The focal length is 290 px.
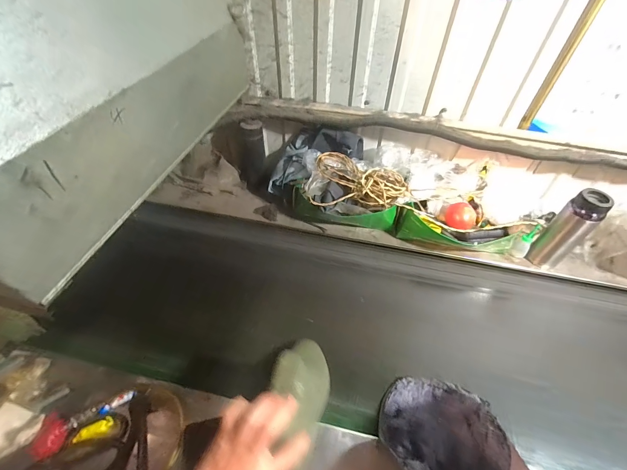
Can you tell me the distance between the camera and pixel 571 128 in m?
0.725

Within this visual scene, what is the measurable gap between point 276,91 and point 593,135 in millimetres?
821

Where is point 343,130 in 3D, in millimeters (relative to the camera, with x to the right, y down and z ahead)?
(84, -291, 821)

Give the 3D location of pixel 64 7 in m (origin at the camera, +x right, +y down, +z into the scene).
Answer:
(-0.191, -0.174, 0.225)

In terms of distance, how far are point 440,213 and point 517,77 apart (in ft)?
1.191

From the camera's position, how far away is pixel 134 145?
0.353 metres

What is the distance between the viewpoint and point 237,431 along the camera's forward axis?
34.6cm

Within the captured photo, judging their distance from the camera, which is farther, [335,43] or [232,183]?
[232,183]

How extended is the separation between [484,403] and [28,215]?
66.3 centimetres

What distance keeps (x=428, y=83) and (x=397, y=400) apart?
2.407 feet

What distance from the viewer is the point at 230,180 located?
102.2 cm

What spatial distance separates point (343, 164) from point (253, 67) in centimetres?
35.3

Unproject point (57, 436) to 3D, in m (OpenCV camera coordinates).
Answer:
(-0.447, 0.351, 0.513)

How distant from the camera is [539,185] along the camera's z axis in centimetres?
86.2

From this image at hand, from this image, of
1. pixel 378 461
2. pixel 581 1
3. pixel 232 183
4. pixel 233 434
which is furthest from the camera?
pixel 232 183

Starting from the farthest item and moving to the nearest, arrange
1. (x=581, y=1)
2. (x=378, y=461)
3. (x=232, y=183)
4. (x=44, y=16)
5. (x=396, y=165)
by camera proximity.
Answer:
(x=232, y=183), (x=396, y=165), (x=581, y=1), (x=378, y=461), (x=44, y=16)

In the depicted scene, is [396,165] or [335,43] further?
[396,165]

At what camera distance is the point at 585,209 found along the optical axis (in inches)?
27.46

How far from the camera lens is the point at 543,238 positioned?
0.802 metres

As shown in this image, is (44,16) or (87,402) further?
(87,402)

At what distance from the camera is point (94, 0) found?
0.266 meters

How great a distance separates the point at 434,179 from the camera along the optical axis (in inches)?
33.04

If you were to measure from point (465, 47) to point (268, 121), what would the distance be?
55.7 centimetres
